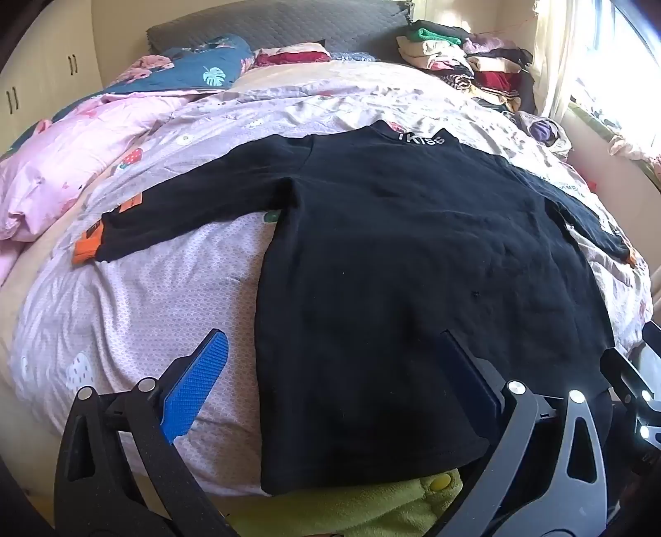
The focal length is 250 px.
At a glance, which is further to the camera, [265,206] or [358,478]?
[265,206]

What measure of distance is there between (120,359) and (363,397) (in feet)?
0.687

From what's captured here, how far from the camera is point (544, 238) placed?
0.248 metres

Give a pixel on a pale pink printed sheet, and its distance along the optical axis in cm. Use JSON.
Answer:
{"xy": [136, 322], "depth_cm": 18.2}

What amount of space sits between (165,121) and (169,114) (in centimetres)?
2.5

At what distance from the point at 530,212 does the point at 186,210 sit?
0.466 m

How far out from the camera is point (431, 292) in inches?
8.06

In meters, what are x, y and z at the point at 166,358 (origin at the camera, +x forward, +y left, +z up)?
(0.167, 0.134, -0.078)

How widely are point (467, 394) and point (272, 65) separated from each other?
1.857 metres

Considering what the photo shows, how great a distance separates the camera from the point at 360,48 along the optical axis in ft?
4.792

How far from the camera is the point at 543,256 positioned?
231mm

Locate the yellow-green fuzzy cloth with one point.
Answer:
[372, 508]

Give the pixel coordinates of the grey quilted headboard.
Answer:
(281, 20)

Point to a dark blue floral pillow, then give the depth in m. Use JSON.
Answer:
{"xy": [198, 66], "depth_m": 0.682}

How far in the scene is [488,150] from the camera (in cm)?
43.0

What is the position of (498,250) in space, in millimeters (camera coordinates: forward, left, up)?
(233, -183, 14)

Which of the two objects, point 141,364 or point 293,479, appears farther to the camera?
point 141,364

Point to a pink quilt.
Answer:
[54,174]

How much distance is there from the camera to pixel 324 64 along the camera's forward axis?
119.0cm

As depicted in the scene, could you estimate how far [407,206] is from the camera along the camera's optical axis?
0.910 feet

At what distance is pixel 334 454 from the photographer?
0.437 feet

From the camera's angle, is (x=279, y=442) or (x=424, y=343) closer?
(x=279, y=442)
